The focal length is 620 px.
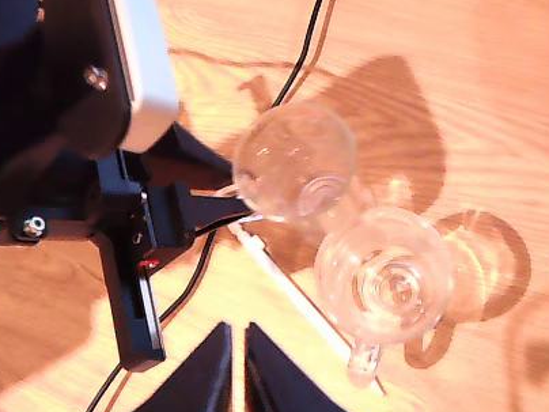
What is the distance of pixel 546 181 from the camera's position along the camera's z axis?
1.287 ft

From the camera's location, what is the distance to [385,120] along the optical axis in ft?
1.399

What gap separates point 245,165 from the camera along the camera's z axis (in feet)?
1.006

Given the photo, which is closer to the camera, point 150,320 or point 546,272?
point 150,320

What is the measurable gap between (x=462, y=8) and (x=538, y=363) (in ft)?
0.768

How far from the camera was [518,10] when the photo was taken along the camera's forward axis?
1.386 feet

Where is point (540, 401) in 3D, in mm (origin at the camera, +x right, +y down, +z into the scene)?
(150, 111, 365)

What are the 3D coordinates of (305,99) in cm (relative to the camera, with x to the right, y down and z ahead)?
(2.2, -7.6, 44.6)

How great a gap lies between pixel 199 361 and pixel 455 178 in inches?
12.83

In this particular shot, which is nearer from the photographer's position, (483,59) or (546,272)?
(546,272)

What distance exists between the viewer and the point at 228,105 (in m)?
0.459

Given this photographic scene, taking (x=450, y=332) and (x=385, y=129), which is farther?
(x=385, y=129)

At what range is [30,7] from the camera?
0.172 metres

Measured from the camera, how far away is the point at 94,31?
0.176 meters

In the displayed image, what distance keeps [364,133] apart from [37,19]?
0.941 ft

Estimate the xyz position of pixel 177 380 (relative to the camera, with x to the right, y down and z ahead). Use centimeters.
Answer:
(-1.6, 2.9, 10.2)

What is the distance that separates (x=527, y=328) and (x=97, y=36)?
1.005 ft

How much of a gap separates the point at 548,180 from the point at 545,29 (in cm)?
10.1

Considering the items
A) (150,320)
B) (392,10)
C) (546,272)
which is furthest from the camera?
(392,10)

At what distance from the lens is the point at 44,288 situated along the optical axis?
0.461m

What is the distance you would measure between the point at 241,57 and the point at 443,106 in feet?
0.496

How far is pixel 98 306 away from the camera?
447 millimetres

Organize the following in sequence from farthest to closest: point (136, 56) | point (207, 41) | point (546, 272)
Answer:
point (207, 41), point (546, 272), point (136, 56)
